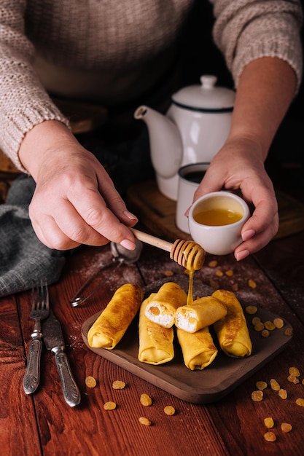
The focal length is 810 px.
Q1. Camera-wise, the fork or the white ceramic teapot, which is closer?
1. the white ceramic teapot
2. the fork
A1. 2.

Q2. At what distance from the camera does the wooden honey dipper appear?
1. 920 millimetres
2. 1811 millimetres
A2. 1.

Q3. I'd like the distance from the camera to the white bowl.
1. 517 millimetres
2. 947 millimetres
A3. 2.

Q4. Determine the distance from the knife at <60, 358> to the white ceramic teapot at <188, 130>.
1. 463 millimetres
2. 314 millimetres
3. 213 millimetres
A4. 1.

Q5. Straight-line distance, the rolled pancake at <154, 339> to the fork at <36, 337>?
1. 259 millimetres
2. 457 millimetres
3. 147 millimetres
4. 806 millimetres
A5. 3.

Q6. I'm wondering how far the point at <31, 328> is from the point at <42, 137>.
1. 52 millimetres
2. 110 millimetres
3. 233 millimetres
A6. 3.

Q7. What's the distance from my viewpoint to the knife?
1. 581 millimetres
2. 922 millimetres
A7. 2.

